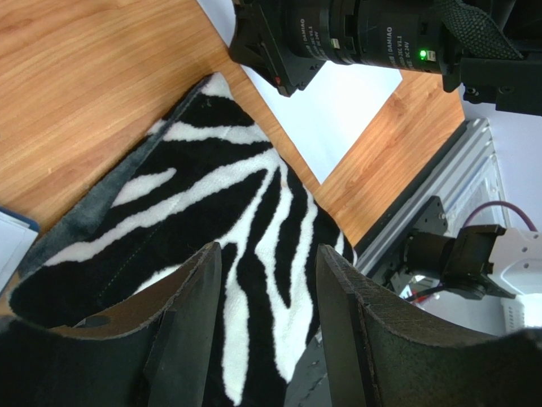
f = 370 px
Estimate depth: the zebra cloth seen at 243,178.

Roughly 312 mm

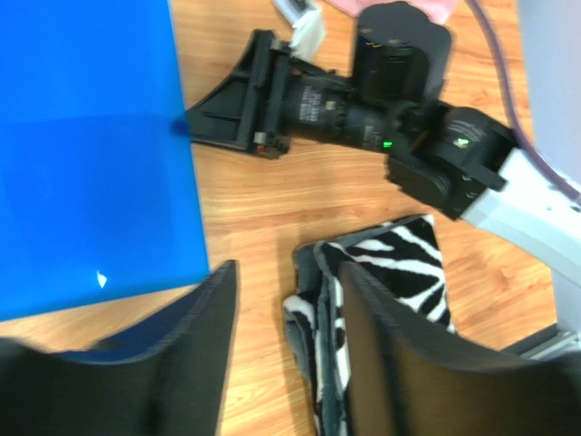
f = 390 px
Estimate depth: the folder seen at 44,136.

Roughly 344 mm

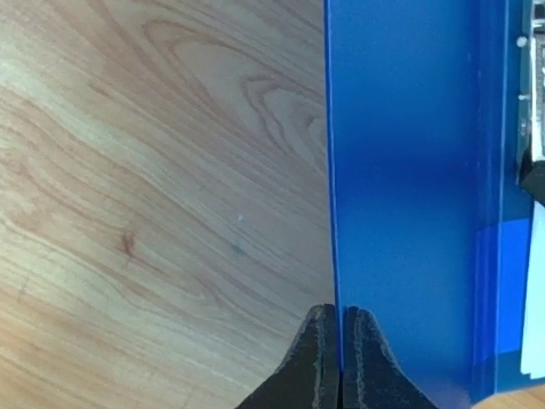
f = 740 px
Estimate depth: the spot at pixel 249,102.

Roughly 301 mm

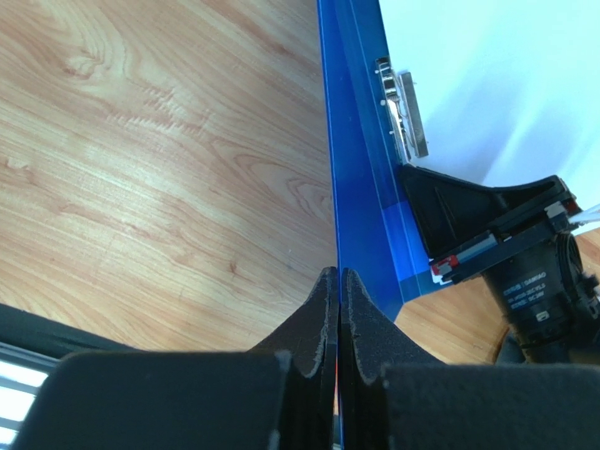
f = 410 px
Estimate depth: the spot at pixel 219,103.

Roughly 297 mm

